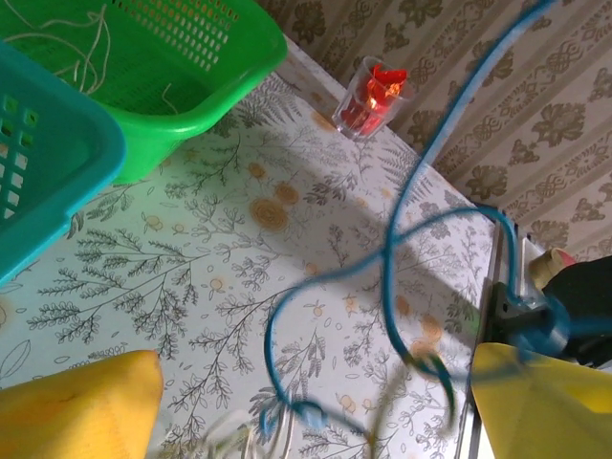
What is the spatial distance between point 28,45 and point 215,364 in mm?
310

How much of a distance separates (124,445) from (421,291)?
369mm

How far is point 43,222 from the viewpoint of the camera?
0.138m

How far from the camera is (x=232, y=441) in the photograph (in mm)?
226

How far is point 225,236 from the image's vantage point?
31.4cm

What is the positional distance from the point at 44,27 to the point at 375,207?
1.237ft

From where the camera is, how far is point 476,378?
9.2 centimetres

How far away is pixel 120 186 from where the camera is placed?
0.288 meters

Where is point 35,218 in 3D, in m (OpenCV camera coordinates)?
(-0.102, -0.004, 0.137)

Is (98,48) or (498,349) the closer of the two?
(498,349)

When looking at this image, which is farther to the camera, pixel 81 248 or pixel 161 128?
pixel 81 248

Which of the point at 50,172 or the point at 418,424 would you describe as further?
the point at 418,424

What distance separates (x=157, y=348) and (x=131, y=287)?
0.045 metres

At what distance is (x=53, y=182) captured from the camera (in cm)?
19.3

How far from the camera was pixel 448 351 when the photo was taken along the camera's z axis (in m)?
0.373

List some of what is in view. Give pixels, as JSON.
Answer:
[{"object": "blue cable", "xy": [392, 226]}]

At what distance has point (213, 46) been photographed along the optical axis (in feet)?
1.300

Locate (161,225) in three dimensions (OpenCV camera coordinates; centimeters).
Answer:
(-11.5, -0.4, 28.8)
